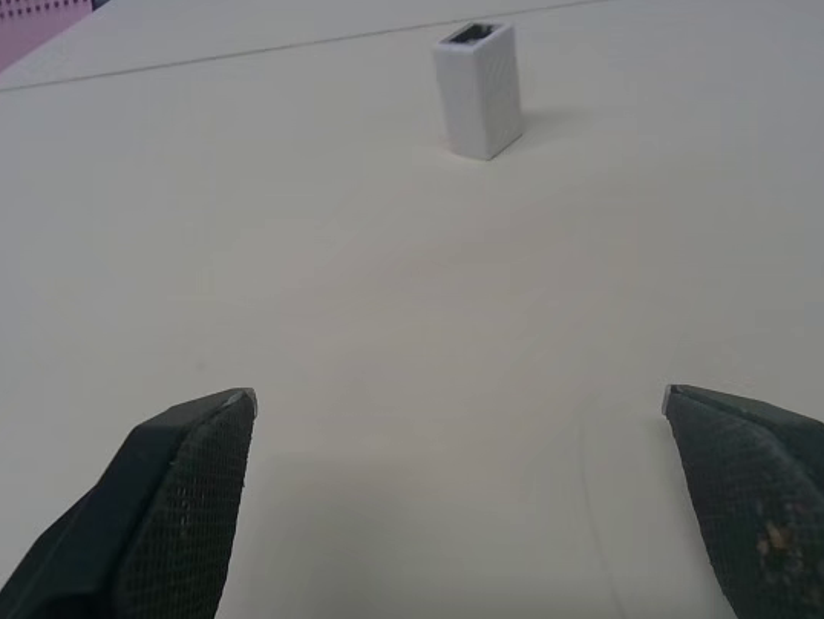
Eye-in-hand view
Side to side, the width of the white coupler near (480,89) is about 3cm.
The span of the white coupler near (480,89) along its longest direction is 5cm.
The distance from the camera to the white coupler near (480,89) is 19cm.
